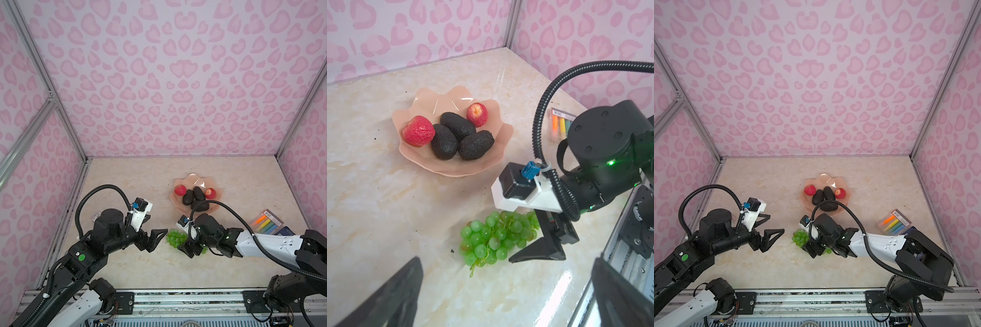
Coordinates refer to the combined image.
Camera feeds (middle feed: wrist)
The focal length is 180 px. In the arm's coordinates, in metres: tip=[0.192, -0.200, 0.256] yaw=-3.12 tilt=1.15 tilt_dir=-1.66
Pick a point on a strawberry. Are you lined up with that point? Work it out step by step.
Strawberry: pixel (418, 131)
Spot straight below the gripper: (465, 302)
Error right in the picture ≈ -0.122 m
Error up in the picture ≈ 0.241 m
Picture right, in the arm's axes = (cos(yaw), sin(yaw)) = (cos(-3.12), sin(-3.12)) = (-1.000, -0.022)
Picture up, in the arm's axes = (-sin(yaw), cos(yaw)) = (0.022, -1.000)
Move = error right × picture right + error up × picture up = -0.122 × (-1.000, -0.022) + 0.241 × (0.022, -1.000) = (0.127, -0.238) m
Target = tip + move = (0.192, -0.200) + (0.127, -0.238) = (0.319, -0.438) m
Length of the move = √(0.127² + (-0.238)²) = 0.270 m
Lined up (within 0.02 m)? 0.270 ≥ 0.02, so no
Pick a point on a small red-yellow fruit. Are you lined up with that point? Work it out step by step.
Small red-yellow fruit: pixel (477, 113)
Spot straight below the gripper: (465, 302)
Error right in the picture ≈ -0.019 m (measured parallel to the ground, though from here the point appears right of the landing spot)
Error up in the picture ≈ 0.335 m
Picture right, in the arm's axes = (cos(yaw), sin(yaw)) = (cos(-3.12), sin(-3.12)) = (-1.000, -0.022)
Picture up, in the arm's axes = (-sin(yaw), cos(yaw)) = (0.022, -1.000)
Move = error right × picture right + error up × picture up = -0.019 × (-1.000, -0.022) + 0.335 × (0.022, -1.000) = (0.026, -0.335) m
Target = tip + move = (0.192, -0.200) + (0.026, -0.335) = (0.218, -0.535) m
Length of the move = √(0.026² + (-0.335)²) = 0.336 m
Lined up (within 0.02 m)? 0.336 ≥ 0.02, so no
